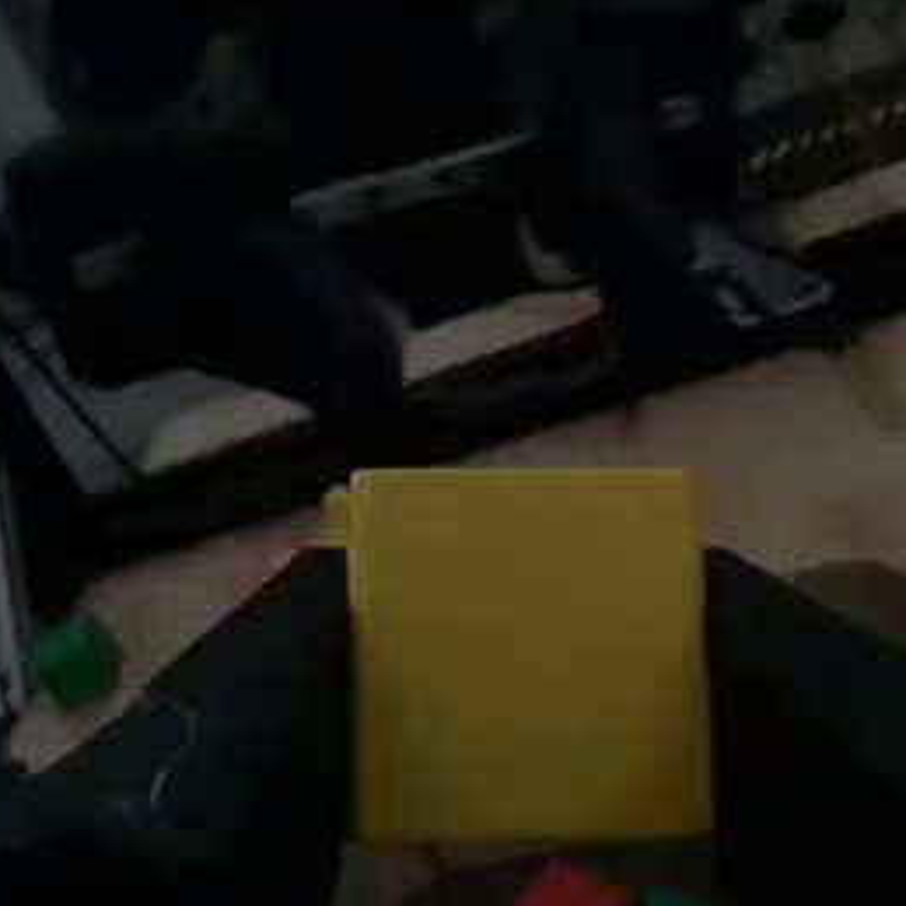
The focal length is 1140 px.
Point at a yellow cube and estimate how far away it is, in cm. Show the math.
Position in the image: (529, 652)
Opposite edges: (514, 471), (529, 845)
Size in pixels = √((529 - 514)² + (845 - 471)²) = 374 px
Physical size ≈ 3.0 cm
Distance from the camera = focal length × physical size / size in pixels = 1140 × 3.0 / 374 = 9.1 cm
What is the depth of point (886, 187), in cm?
66.9
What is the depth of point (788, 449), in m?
0.51
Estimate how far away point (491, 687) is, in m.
0.09
